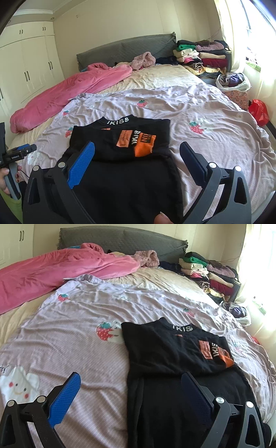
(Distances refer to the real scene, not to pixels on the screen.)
Operator: Distance of pixel [132, 346] relative to pixel [207, 288]?
Robot: 1739 mm
Operator: What's the distance from my viewpoint to the pink duvet at pixel [35, 280]?
Robot: 469 mm
Operator: I'm trying to tell which is farther from the camera, pixel [192, 353] or pixel [40, 264].
Robot: Pixel [40, 264]
